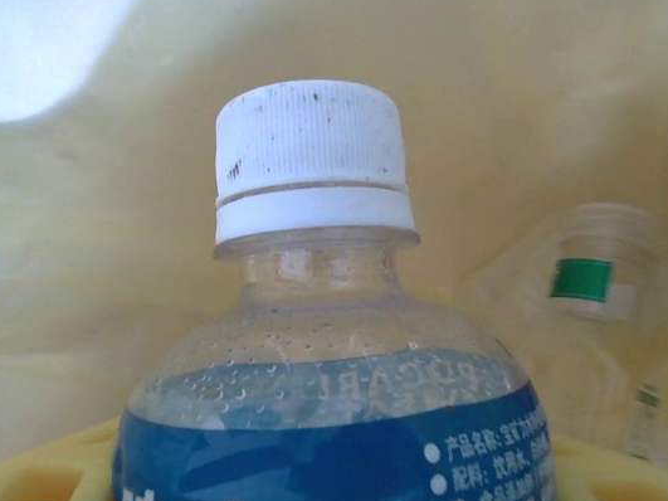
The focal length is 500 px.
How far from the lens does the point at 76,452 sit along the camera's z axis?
0.075 meters

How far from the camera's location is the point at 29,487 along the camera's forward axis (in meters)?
0.067

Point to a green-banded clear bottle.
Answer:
[586,278]

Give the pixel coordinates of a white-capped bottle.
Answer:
(310,217)

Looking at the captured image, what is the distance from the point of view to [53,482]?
7.0 cm

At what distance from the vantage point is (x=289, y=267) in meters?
0.072

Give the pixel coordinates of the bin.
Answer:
(561,66)

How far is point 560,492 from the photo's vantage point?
0.217ft

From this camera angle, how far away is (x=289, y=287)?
0.072 meters

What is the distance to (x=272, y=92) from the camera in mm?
75
